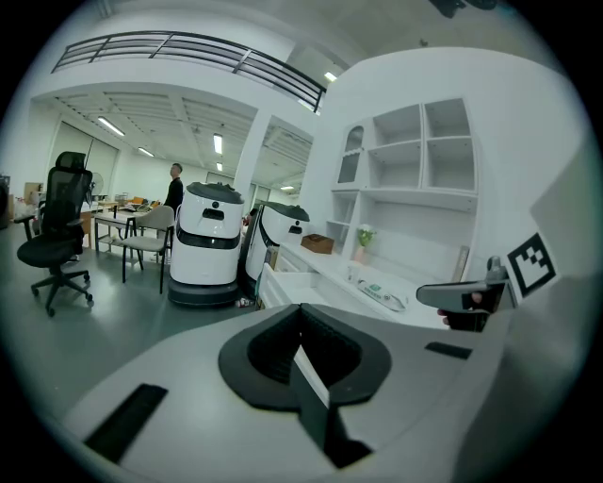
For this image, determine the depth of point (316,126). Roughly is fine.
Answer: I'd estimate 200 cm.
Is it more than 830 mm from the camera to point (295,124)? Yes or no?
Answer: yes
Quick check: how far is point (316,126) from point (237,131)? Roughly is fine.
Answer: Estimated: 173 cm.
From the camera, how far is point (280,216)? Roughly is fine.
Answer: That's 135 cm.
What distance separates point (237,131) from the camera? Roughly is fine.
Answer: Close to 248 cm.
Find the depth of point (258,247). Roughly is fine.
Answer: Somewhere near 139 cm.
